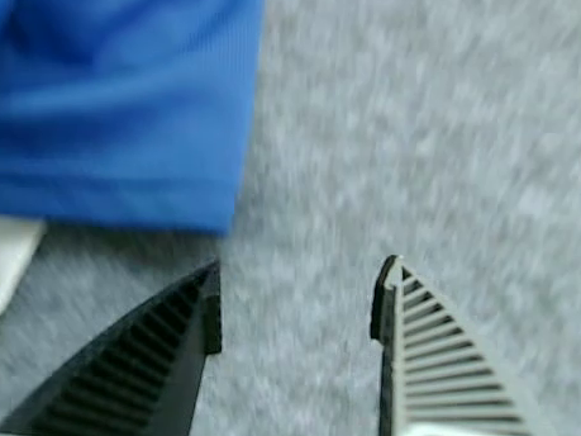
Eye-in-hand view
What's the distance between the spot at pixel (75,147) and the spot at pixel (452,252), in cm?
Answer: 11.3 cm
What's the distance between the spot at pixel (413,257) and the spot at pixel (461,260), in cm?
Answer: 1.4 cm
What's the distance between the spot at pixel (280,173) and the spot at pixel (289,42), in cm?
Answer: 4.2 cm
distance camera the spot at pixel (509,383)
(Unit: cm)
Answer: 9.1 cm
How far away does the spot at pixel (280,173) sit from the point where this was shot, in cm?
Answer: 17.2 cm
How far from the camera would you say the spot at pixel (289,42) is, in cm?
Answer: 17.8 cm
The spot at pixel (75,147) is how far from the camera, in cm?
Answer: 15.7 cm
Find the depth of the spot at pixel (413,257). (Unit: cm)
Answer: 17.2 cm
